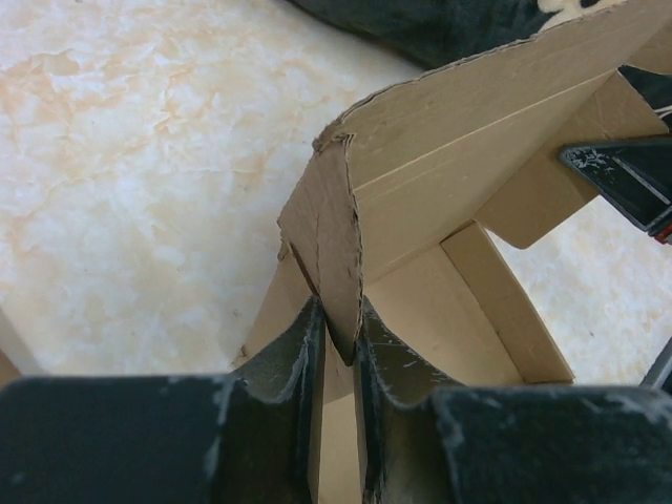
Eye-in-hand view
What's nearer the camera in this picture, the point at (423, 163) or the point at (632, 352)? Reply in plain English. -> I'd say the point at (423, 163).
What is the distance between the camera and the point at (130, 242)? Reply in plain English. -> It's 34.5 centimetres away.
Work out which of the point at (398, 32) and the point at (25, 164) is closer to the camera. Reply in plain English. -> It's the point at (25, 164).
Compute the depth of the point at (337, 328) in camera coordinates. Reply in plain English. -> Looks like 13.2 centimetres.
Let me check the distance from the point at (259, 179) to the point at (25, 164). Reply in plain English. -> Straight line: 19.4 centimetres.
